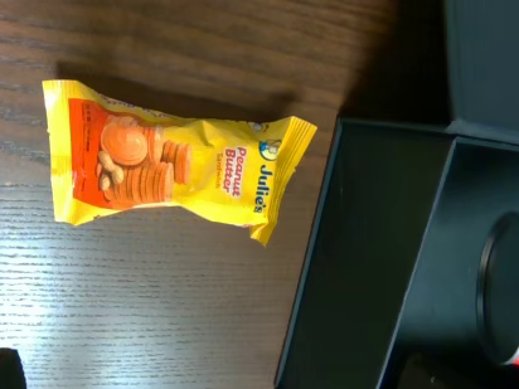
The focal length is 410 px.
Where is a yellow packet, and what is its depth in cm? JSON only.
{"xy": [139, 157], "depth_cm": 17.9}
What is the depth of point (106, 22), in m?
0.186
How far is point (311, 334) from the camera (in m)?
0.239
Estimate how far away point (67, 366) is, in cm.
23.7
